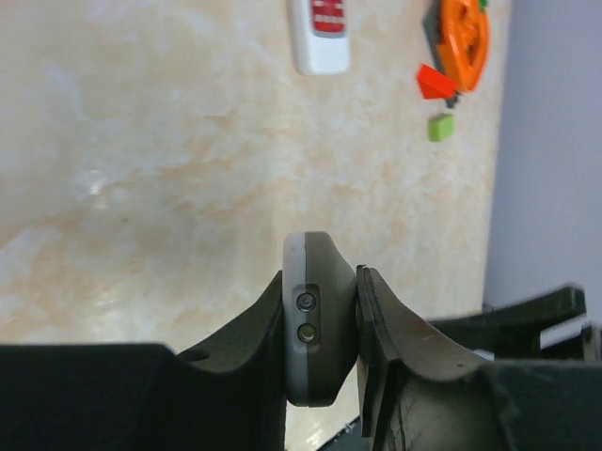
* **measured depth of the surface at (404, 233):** 0.49 metres.
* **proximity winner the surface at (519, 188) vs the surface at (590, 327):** The surface at (590, 327).
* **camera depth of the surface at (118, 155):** 0.22 metres.
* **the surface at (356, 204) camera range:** 0.40 metres.
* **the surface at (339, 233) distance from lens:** 0.38 metres.
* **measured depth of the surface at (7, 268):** 0.19 metres.
